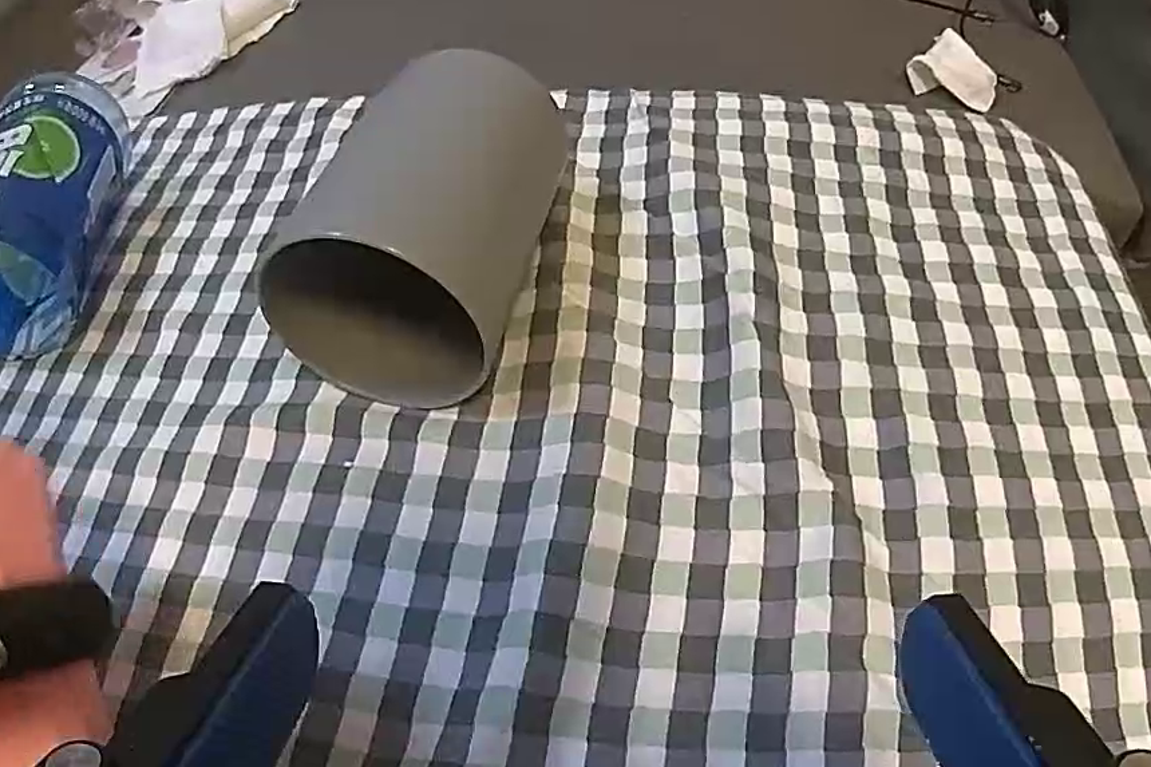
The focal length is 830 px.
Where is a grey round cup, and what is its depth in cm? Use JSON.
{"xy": [356, 277], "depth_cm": 25.7}
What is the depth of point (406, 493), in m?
0.23
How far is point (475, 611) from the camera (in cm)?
20.5
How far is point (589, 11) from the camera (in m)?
0.81
